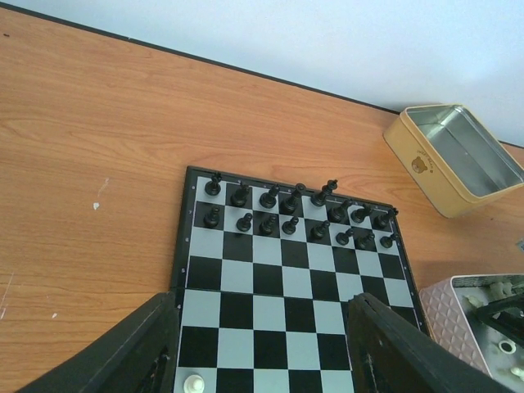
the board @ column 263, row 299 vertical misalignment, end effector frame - 14.5 centimetres down.
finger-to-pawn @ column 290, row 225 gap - 26.2 centimetres.
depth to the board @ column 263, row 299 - 30.6 centimetres.
